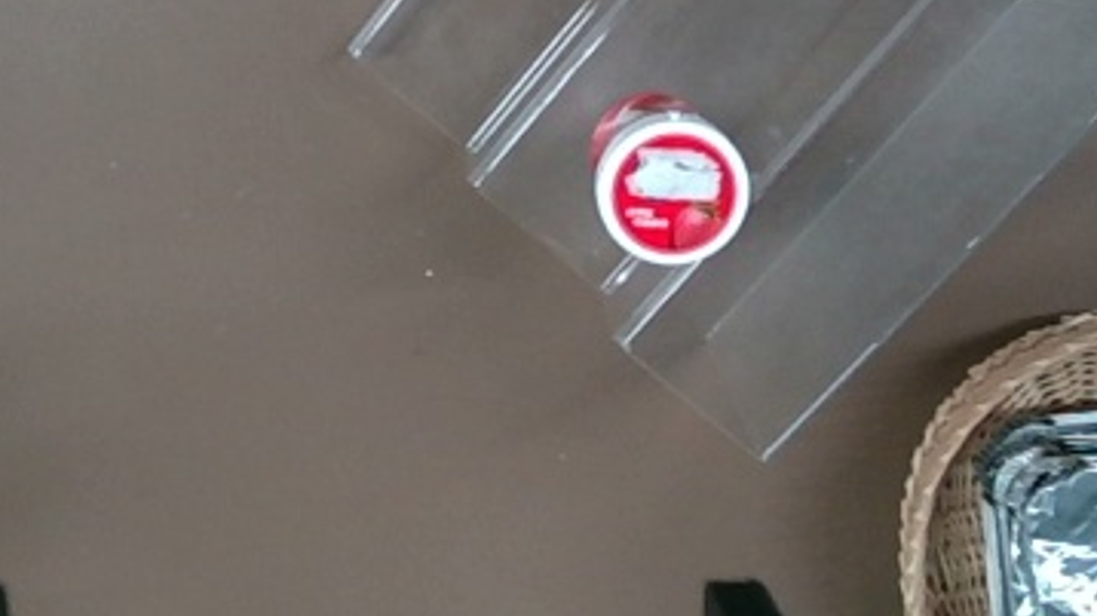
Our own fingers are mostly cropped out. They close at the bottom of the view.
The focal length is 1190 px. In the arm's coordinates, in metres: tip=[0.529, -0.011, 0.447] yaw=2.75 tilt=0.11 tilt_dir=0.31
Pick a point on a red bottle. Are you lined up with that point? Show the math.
Red bottle: pixel (669, 179)
Spot straight below the gripper: (498, 112)
Offset right in the image ≈ 0.069 m
Offset up in the image ≈ -0.001 m
Image right, in the arm's axes = (cos(yaw), sin(yaw)) = (cos(2.75), sin(2.75)) = (-0.924, 0.382)
Image up, in the arm's axes = (-sin(yaw), cos(yaw)) = (-0.382, -0.924)
Move = offset right * image right + offset up * image up = 0.069 * (-0.924, 0.382) + (-0.001) * (-0.382, -0.924) = (-0.063, 0.027) m
Goal = tip + move = (0.529, -0.011) + (-0.063, 0.027) = (0.466, 0.016) m
Distance to move = sqrt((-0.063)^2 + 0.027^2) = 0.069 m
Lined up (within 0.02 m)? 0.069 >= 0.02, so no
